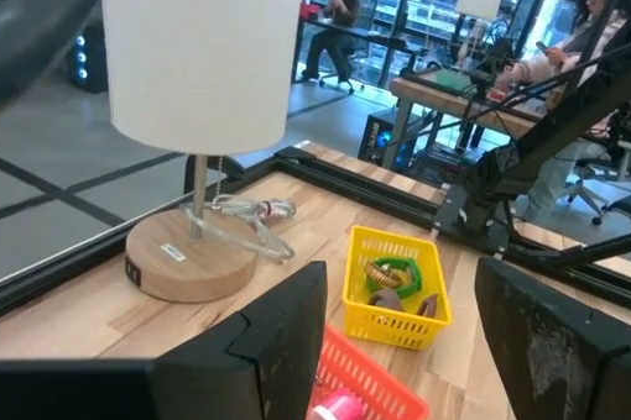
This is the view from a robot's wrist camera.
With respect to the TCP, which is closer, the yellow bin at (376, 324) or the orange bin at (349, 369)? the orange bin
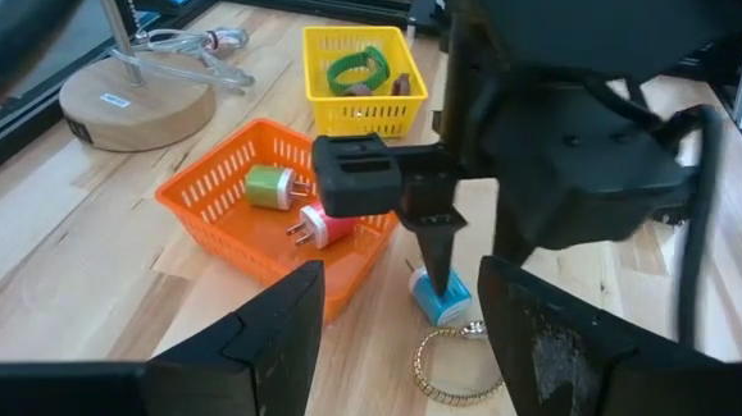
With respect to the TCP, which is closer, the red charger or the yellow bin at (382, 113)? the red charger
